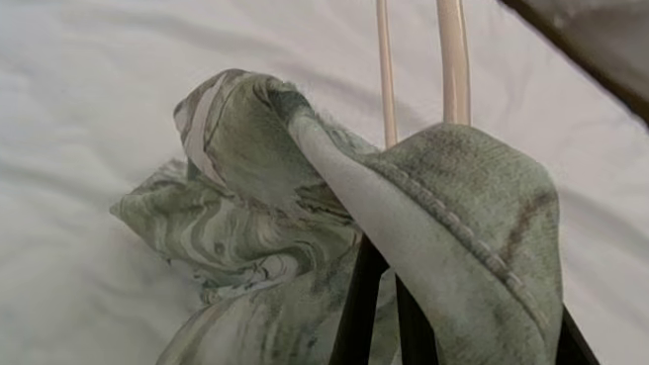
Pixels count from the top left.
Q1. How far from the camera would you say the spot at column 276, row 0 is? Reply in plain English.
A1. The distance from the camera to the spot at column 276, row 0 is 578 millimetres.

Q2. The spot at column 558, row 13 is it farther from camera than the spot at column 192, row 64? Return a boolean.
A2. true

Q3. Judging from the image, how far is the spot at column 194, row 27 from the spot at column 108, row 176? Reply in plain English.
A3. As the crow flies, the spot at column 194, row 27 to the spot at column 108, row 176 is 153 millimetres.

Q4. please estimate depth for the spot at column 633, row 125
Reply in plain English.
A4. The spot at column 633, row 125 appears at a camera distance of 601 millimetres.

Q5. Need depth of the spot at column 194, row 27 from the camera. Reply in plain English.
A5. The distance from the camera to the spot at column 194, row 27 comes out to 545 millimetres.

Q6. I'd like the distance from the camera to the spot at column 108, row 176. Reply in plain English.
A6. The spot at column 108, row 176 has a depth from the camera of 462 millimetres.

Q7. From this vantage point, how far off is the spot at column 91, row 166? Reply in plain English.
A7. By my estimate, the spot at column 91, row 166 is 464 millimetres from the camera.

